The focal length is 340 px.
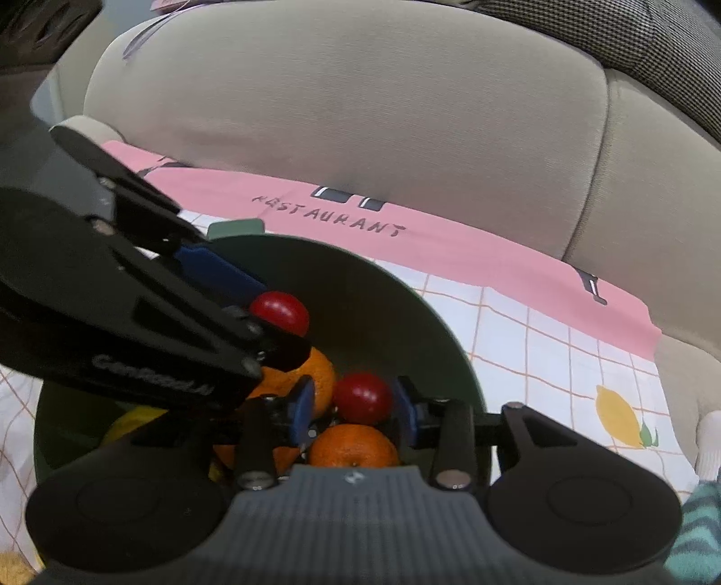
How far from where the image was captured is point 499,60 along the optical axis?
0.287 m

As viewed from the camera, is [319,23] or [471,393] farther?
[319,23]

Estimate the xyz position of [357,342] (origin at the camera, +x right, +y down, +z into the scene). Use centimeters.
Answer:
(0.0, 2.2, 19.2)

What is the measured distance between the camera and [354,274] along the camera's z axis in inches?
6.74

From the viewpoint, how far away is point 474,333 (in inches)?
9.88

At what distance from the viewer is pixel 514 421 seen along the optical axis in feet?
0.261

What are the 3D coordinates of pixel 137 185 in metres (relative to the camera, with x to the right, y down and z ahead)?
(-0.101, -0.055, 0.125)

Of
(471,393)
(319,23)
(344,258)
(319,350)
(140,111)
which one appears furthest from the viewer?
(140,111)

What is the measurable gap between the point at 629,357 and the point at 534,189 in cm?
21.4

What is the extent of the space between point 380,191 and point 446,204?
0.080m

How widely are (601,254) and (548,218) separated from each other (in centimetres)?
8.6

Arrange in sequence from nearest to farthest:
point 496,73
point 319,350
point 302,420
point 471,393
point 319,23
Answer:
1. point 302,420
2. point 471,393
3. point 319,350
4. point 496,73
5. point 319,23

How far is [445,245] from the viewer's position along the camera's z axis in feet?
1.057

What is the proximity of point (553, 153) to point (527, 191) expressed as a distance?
0.188 ft

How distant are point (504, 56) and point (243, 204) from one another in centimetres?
34.9

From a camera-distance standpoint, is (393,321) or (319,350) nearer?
(393,321)

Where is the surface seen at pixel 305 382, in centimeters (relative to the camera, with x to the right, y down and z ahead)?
(-2.0, 3.1, 12.8)

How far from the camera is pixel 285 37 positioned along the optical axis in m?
0.336

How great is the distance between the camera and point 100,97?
45.4 centimetres

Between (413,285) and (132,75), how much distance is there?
0.632m

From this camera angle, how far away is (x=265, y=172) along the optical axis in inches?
16.48

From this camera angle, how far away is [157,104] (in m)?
0.423

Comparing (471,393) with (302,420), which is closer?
(302,420)
